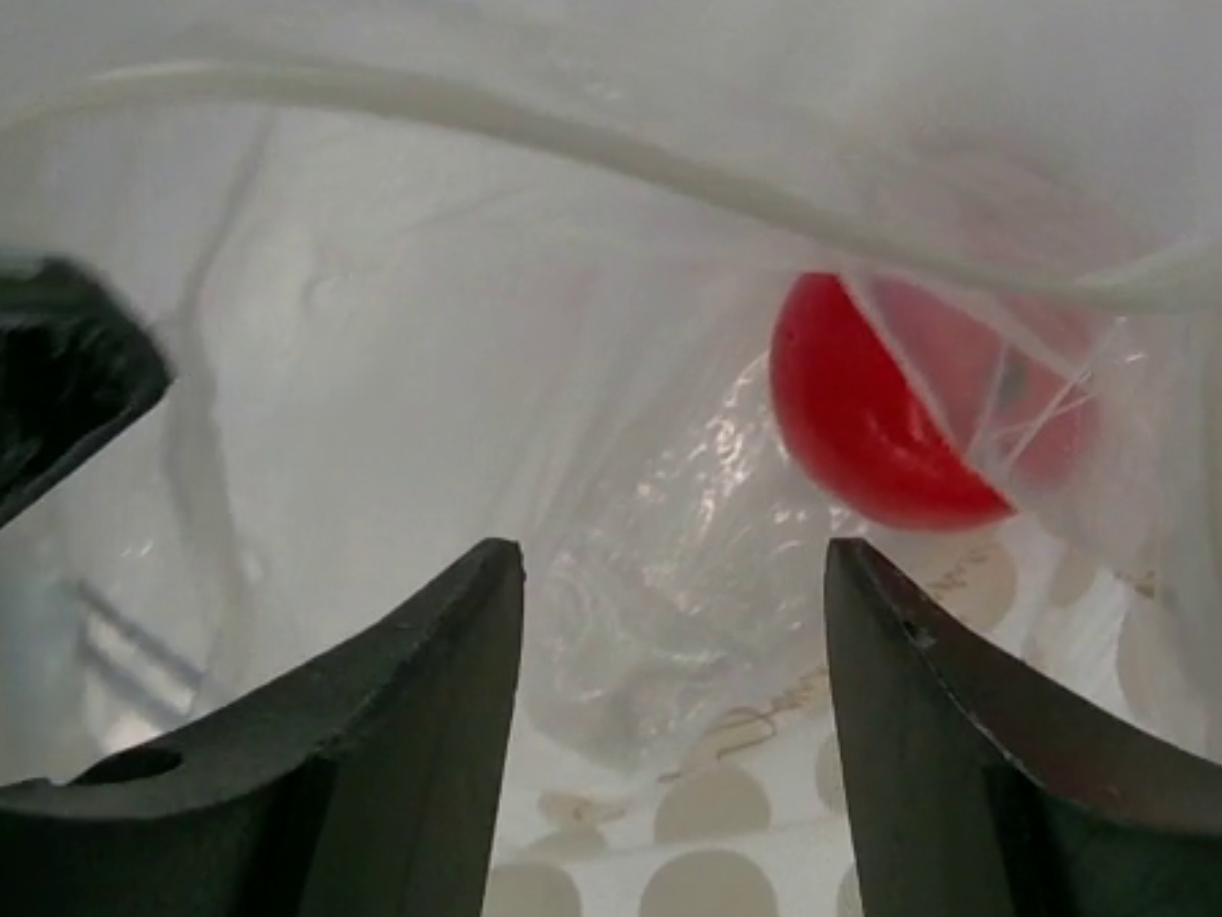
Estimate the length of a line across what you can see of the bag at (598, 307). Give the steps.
Physical span ≈ 22.3 cm
Edges: (588, 795), (604, 44)
Span in the image = √((604 - 588)² + (795 - 44)²) = 751 px
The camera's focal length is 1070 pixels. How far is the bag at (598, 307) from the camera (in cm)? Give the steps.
Depth = focal length × physical span / span in the image = 1070 × 22.3 / 751 = 31.8 cm
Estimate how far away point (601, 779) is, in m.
0.327
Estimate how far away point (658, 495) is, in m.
0.309
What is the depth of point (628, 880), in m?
0.332
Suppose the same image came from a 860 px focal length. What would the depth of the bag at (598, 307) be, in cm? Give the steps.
Depth = focal length × physical span / span in the image = 860 × 22.3 / 751 = 25.5 cm
